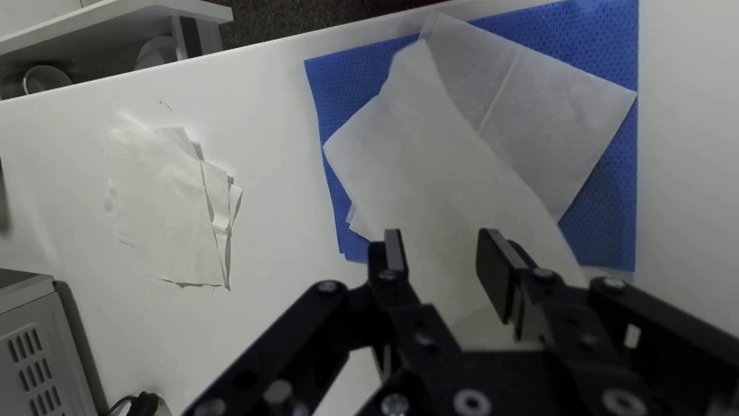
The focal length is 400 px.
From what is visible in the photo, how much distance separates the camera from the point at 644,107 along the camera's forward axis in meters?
0.266

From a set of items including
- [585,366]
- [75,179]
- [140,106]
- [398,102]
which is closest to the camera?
[585,366]

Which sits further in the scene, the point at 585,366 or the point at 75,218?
the point at 75,218

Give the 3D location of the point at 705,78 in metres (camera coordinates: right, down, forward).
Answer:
(0.216, -0.082, 0.250)

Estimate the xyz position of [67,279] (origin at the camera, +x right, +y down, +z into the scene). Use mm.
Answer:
(-477, 116, 637)

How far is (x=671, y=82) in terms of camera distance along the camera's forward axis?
0.844 feet

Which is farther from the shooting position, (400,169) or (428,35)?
(400,169)

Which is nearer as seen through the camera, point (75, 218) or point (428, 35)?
point (428, 35)

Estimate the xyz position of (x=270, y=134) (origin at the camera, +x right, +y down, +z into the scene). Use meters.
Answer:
(-0.094, -0.074, 0.399)

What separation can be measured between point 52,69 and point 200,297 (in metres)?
0.606

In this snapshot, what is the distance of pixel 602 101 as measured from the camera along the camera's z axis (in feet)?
0.880

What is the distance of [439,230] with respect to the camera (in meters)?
0.340

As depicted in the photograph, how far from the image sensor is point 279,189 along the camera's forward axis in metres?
0.413

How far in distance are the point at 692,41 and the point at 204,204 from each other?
45.1 centimetres

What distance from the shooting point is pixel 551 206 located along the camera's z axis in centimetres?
30.1

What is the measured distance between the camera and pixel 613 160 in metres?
0.277

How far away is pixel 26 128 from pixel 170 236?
0.302 meters

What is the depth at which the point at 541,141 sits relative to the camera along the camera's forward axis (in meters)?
0.290

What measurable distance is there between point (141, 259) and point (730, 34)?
633 mm

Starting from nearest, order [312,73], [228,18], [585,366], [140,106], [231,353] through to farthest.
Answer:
[585,366], [312,73], [140,106], [231,353], [228,18]

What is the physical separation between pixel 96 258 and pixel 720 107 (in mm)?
722

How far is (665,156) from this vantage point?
0.268 metres

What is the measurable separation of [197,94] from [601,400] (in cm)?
44.6
